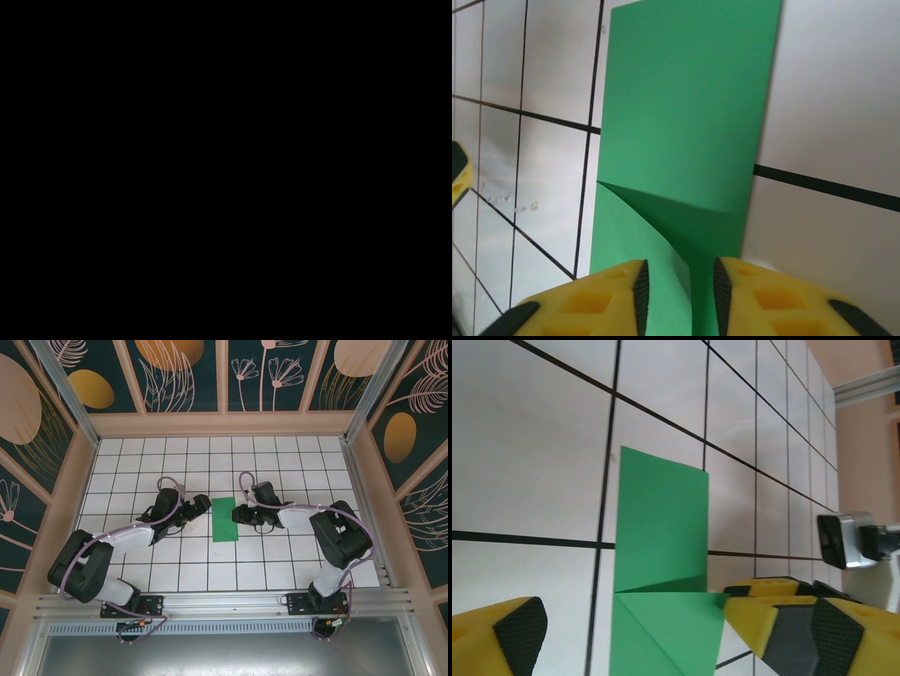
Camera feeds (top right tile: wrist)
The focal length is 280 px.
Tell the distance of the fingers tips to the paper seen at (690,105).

7 centimeters

